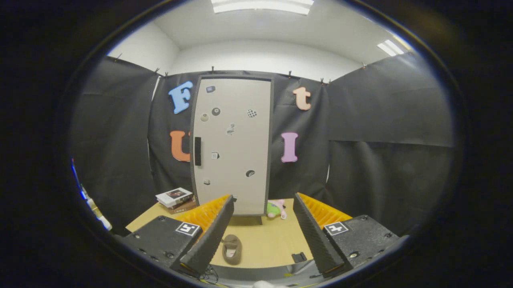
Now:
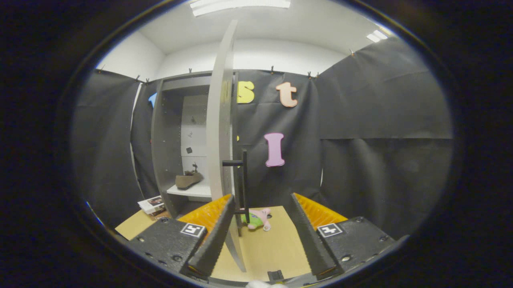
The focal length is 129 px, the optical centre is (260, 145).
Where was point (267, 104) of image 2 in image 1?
[284, 106]
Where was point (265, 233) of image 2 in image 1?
[282, 221]
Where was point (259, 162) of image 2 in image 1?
[276, 157]
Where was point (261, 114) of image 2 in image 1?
[279, 115]
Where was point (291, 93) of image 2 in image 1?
[306, 97]
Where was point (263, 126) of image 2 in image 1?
[281, 125]
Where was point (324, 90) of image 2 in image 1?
[334, 96]
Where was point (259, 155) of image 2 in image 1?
[275, 152]
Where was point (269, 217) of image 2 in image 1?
[284, 207]
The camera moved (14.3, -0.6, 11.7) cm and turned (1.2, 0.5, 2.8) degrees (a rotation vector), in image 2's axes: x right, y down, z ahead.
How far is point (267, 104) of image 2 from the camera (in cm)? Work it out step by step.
In image 1: (284, 106)
Lens distortion: too large to triangulate
Estimated depth ≈ 105.0 cm
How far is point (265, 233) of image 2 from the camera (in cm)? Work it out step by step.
In image 1: (282, 221)
Lens distortion: too large to triangulate
Estimated depth ≈ 60.0 cm
